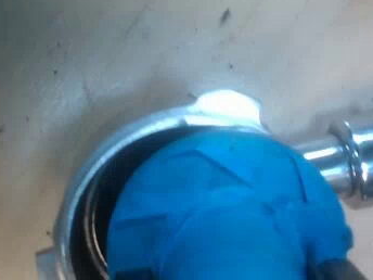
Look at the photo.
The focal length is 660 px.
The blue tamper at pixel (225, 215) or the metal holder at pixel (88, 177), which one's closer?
I'd say the blue tamper.

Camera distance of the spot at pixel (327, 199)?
Maybe 13.1 cm.

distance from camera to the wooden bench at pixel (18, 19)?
I'd say 17.5 cm.

